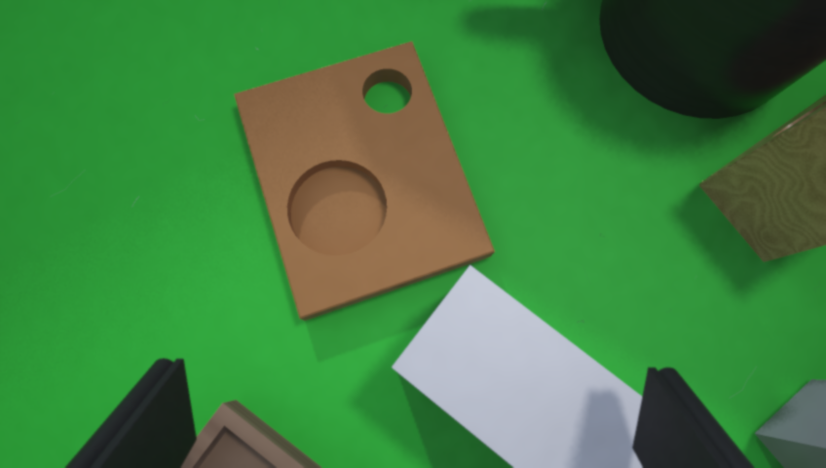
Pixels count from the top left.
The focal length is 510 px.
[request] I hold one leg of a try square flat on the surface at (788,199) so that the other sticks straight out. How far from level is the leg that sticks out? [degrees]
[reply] 0 deg
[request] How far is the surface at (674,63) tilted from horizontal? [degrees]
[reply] 90 deg
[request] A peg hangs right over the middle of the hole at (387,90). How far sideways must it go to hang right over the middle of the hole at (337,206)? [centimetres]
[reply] 4.5 centimeters
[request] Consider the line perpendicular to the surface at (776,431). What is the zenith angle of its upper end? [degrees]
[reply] 90 deg
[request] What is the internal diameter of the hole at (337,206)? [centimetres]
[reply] 3.3 centimeters
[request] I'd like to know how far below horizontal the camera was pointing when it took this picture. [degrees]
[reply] 76 deg
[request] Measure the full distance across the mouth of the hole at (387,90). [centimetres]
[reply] 1.7 centimeters
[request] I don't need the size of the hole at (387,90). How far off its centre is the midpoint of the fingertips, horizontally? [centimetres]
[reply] 10.0 centimeters
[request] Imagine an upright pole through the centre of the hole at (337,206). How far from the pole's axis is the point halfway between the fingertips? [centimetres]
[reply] 6.3 centimeters
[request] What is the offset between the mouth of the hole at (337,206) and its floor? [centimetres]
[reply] 0.6 centimeters
